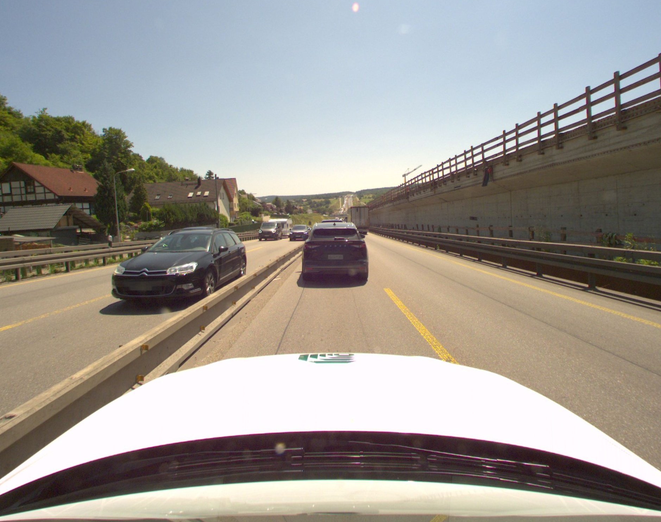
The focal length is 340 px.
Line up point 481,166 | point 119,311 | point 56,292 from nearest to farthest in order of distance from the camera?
1. point 119,311
2. point 56,292
3. point 481,166

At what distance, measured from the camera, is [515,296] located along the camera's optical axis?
283 inches

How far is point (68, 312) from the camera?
634 centimetres

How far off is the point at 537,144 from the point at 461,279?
8929 mm

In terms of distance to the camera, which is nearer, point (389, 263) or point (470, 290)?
point (470, 290)

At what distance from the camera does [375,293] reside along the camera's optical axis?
25.0ft

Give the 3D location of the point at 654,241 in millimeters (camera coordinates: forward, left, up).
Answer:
(8886, -8202, 521)

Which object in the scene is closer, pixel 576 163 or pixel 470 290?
pixel 470 290

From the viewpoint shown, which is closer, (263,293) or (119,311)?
(119,311)

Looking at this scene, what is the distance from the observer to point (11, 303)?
7091 millimetres

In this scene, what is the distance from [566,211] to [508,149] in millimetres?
3907

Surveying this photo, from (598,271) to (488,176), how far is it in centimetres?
1198

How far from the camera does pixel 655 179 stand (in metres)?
10.4

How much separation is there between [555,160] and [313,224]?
10.4m

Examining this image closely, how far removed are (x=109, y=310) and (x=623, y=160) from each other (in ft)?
47.9

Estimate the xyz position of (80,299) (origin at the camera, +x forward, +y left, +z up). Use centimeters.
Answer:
(740, 544, -81)

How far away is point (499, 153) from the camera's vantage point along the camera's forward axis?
17048 mm

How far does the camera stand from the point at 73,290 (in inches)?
335

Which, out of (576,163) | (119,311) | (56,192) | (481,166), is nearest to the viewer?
(119,311)

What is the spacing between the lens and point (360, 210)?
47.6m

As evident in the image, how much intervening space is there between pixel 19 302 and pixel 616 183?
686 inches

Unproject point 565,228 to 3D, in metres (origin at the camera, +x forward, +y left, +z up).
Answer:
(12.65, -8.54, 1.21)

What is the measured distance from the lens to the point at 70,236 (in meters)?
32.6
